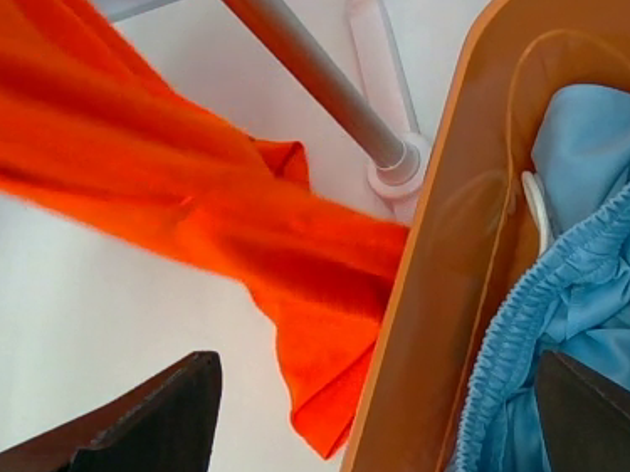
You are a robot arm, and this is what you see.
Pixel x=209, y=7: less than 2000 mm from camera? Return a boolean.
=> true
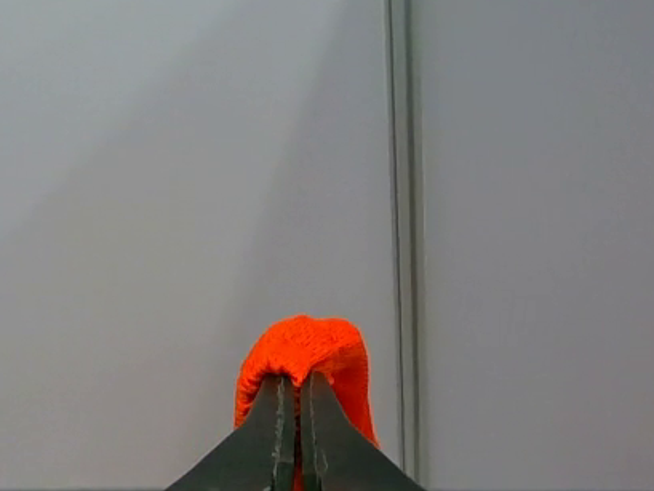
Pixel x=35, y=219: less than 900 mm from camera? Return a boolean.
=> true
